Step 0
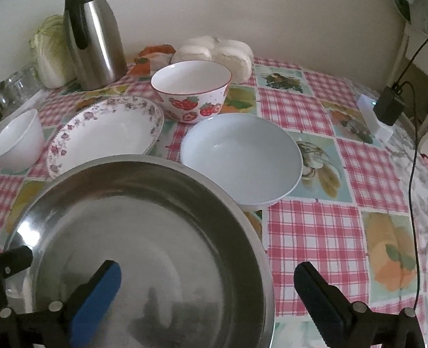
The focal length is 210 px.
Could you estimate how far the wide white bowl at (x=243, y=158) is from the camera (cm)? 22.4 cm
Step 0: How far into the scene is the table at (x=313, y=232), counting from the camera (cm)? 19.7 cm
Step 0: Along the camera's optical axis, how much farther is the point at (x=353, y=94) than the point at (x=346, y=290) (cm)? 24.7 cm
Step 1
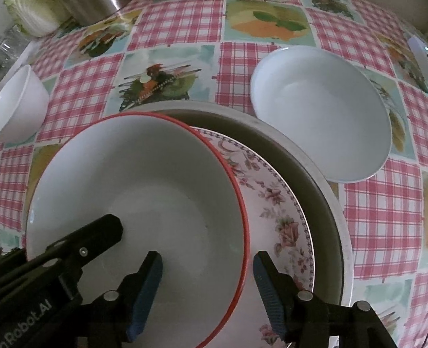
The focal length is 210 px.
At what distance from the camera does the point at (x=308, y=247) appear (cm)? 10.1 cm
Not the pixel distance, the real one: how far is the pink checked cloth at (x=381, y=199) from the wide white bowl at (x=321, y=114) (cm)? 10.3 cm
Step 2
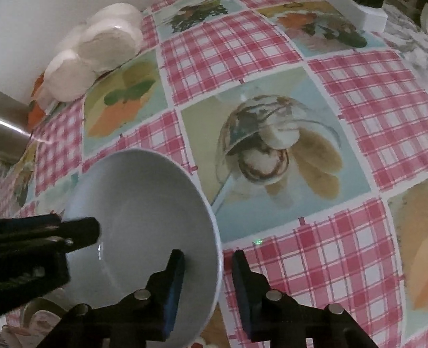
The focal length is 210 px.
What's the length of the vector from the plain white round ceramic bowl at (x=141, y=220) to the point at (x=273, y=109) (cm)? 12.3 cm
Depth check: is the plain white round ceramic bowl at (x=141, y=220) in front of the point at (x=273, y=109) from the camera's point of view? yes
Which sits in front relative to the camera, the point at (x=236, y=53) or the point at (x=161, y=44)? the point at (x=236, y=53)
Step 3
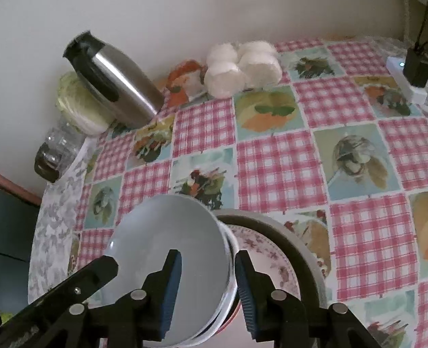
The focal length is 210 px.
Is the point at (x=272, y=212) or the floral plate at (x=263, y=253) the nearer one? the floral plate at (x=263, y=253)
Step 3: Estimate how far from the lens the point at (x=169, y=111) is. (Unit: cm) 46.7 cm
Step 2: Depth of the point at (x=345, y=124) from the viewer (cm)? 13.0 cm
